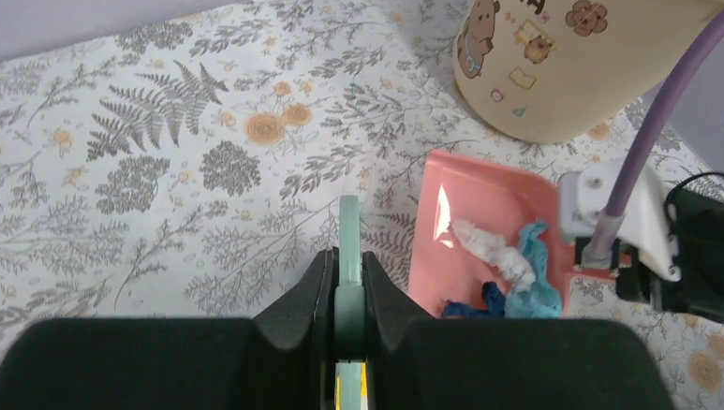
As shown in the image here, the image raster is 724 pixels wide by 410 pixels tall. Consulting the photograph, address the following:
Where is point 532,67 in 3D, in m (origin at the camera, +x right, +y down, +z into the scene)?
(0.166, -0.134, 0.392)

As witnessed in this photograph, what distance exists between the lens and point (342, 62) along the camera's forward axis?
49.1 cm

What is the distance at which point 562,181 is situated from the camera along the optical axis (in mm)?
242

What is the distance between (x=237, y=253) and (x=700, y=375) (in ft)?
1.61

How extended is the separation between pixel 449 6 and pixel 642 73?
0.29m

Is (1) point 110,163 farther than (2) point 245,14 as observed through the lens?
No

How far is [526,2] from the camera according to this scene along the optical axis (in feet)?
1.18

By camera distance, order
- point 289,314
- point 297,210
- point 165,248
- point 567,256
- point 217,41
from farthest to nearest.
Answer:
point 217,41 > point 297,210 > point 165,248 > point 567,256 > point 289,314

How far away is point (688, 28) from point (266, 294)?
0.41 m

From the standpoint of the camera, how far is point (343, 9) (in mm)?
526

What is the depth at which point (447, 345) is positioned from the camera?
0.03 m

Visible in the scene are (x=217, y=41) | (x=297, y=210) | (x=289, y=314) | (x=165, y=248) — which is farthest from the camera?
(x=217, y=41)

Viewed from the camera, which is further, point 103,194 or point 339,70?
point 339,70

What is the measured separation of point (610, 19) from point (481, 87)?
0.15 metres

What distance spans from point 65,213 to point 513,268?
39.5 centimetres

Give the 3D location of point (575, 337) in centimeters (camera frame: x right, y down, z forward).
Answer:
(1.8, 1.1, 3.4)

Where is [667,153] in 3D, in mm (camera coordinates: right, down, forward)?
(412, -69, 544)

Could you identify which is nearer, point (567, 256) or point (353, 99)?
point (567, 256)

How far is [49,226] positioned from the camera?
347 mm

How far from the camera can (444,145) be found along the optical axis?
1.551 ft

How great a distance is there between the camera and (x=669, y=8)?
0.981 feet

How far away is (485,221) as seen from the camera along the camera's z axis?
1.205 ft

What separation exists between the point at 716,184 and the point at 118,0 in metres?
0.76
